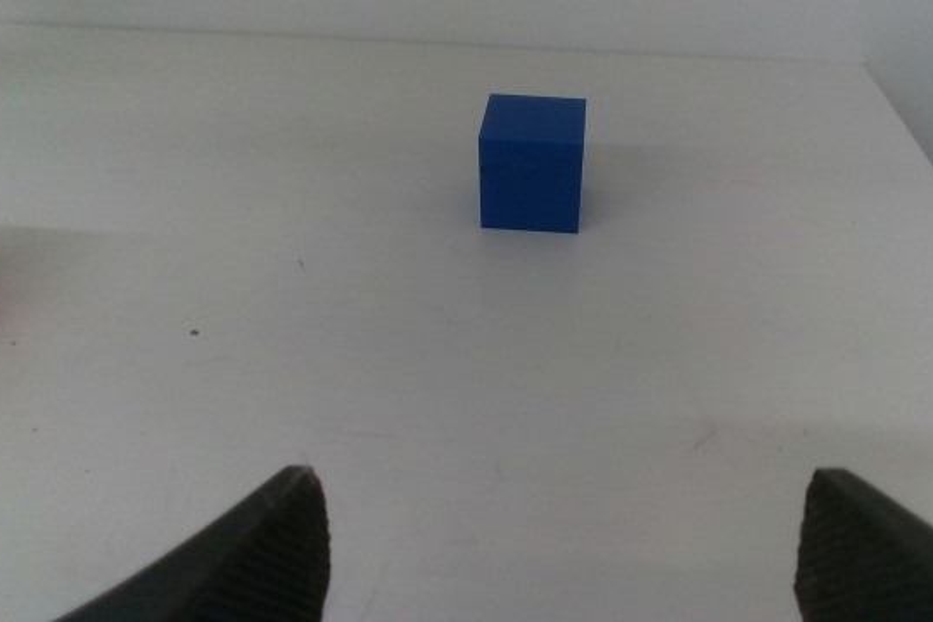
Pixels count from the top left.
Please report the distance between the lens and the blue cube at pixel (533, 128). Measure in centimetres. Write numbers in words.
Answer:
thirty-nine centimetres
Sideways and up-down adjustment to point the claw at the blue cube at pixel (533, 128) in centimetres? Write numbers in words.
Answer:
left by one centimetre, up by two centimetres
